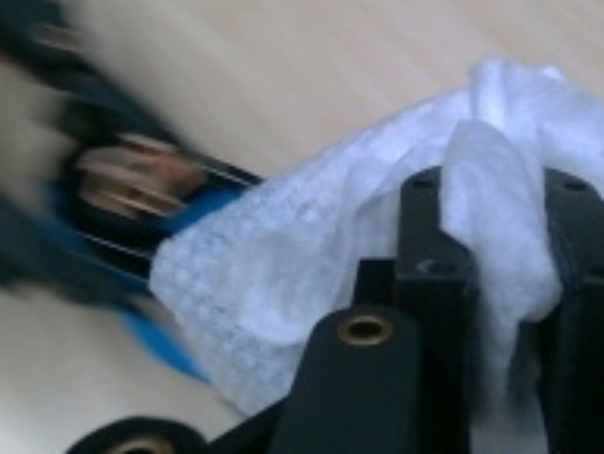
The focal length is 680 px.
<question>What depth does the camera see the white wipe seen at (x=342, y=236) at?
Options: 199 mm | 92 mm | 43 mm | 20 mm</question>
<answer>92 mm</answer>
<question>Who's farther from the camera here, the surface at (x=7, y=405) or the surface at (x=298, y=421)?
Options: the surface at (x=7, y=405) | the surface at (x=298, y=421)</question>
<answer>the surface at (x=7, y=405)</answer>
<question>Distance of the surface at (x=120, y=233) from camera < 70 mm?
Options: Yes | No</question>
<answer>No</answer>
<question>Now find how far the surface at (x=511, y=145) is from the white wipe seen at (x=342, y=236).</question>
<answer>26 mm</answer>
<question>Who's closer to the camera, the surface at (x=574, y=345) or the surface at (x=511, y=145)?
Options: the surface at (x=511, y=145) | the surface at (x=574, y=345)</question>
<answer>the surface at (x=574, y=345)</answer>
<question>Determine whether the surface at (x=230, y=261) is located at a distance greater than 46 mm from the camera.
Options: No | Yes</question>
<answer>Yes</answer>
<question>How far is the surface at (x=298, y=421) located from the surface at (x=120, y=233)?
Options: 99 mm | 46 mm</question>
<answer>99 mm</answer>
